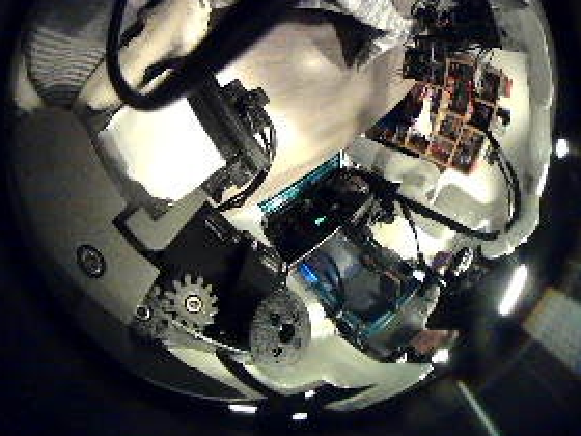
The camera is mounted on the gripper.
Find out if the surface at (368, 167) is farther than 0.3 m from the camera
Yes

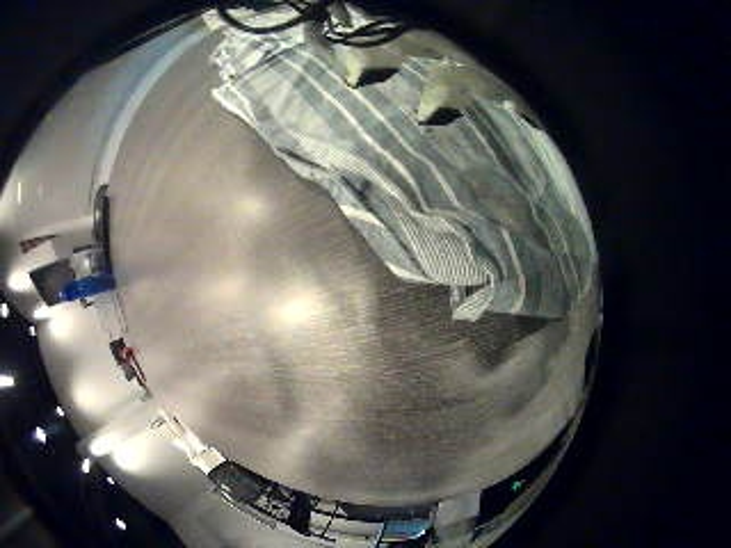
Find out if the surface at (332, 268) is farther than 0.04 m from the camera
Yes

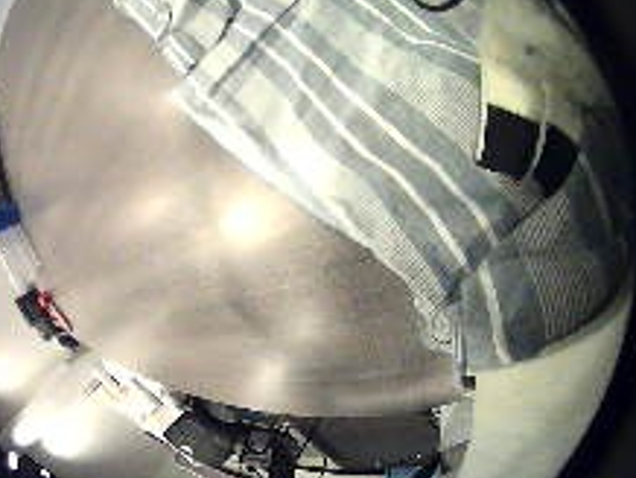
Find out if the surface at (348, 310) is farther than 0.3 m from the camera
No

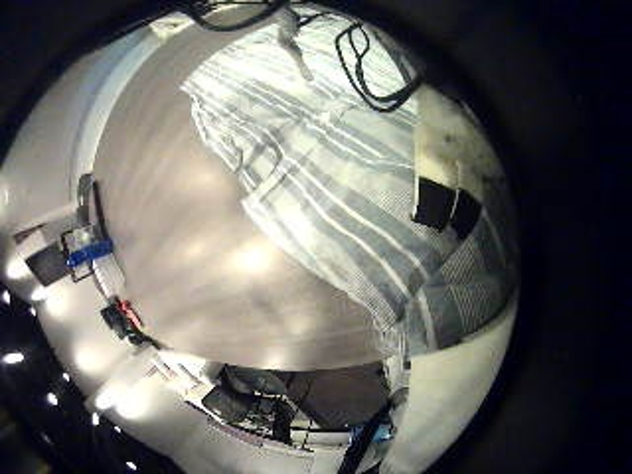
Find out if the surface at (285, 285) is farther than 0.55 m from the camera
No

